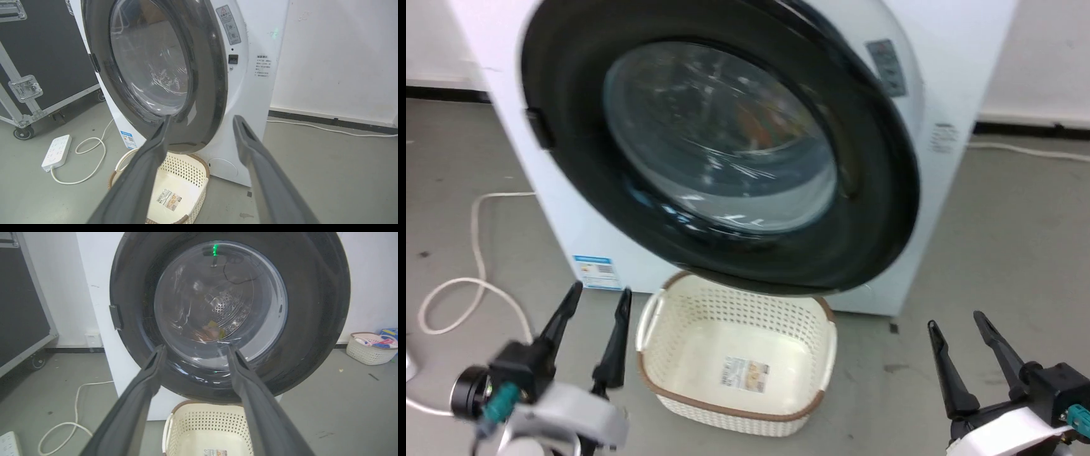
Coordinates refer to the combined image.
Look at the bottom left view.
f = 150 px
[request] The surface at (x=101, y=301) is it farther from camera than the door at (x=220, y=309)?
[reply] No.
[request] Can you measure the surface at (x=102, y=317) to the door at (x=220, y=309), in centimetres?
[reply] Roughly 32.1 centimetres.
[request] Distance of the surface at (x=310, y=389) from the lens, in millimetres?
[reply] Roughly 803 millimetres.
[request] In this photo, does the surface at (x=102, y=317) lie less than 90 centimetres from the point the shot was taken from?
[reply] Yes.
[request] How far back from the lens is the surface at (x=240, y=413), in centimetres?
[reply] Roughly 54.4 centimetres.
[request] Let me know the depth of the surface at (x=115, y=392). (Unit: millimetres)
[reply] Roughly 760 millimetres.
